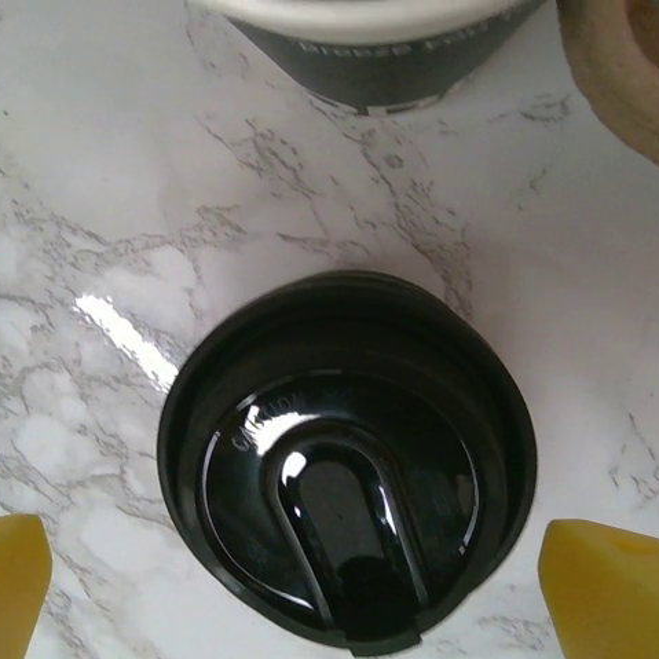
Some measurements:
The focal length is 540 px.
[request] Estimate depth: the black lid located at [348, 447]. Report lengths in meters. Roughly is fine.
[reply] 0.11 meters.
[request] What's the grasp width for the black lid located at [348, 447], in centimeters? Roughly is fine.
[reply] 8 centimeters.
